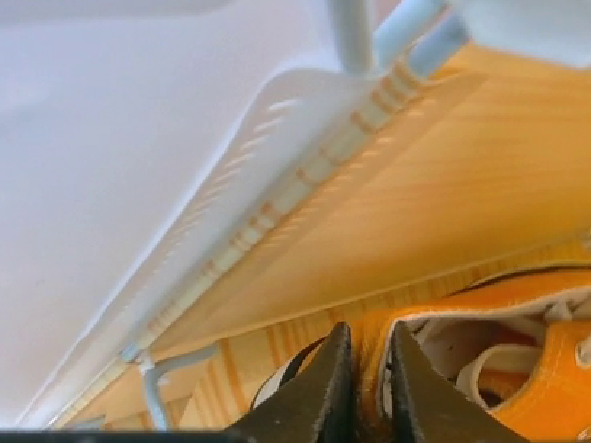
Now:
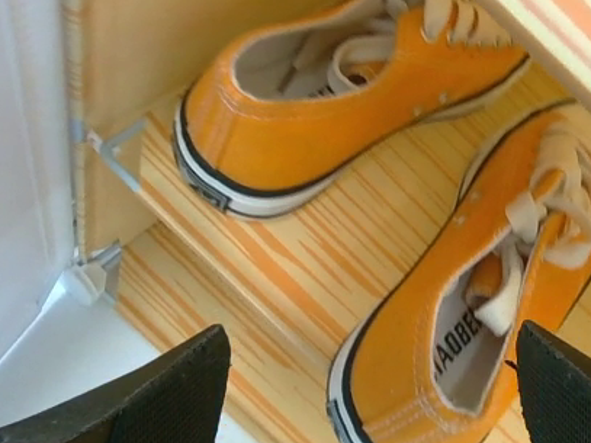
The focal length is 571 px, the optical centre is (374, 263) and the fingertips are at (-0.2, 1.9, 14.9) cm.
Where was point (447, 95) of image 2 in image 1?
[587, 432]
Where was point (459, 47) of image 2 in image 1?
out of view
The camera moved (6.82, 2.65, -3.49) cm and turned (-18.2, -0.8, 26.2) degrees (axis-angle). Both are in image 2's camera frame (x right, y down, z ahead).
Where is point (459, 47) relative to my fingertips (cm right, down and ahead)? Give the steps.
In image 1: out of view, so can't triangulate
Depth by eye ≈ 26.6 cm
Right of the camera = (x − centre x) × depth ÷ focal length = (459 − 374) × 26.6 ÷ 571 = 4.0 cm
Down from the camera = (y − centre y) × depth ÷ focal length = (47 − 263) × 26.6 ÷ 571 = -10.1 cm
Offset = (right, down, depth) − fingertips = (4.0, -10.1, 26.6) − (-0.2, 1.9, 14.9) = (4.2, -12.0, 11.7) cm
Would closing now pinch that exact spot? no
